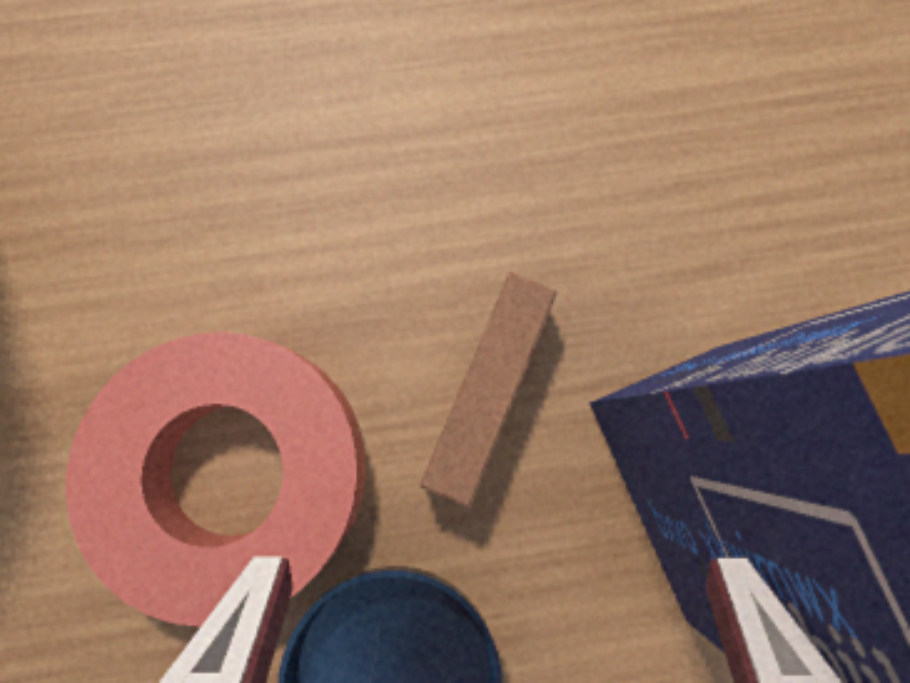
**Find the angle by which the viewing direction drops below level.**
84°.

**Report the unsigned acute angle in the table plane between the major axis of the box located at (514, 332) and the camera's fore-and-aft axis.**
23°.

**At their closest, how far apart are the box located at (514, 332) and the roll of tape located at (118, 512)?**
1.4 cm.

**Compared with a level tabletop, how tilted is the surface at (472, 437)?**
0°.

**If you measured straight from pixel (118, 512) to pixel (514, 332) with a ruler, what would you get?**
9.9 cm.

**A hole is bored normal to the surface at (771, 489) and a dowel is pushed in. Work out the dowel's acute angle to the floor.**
0°.

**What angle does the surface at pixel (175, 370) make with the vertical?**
90°.

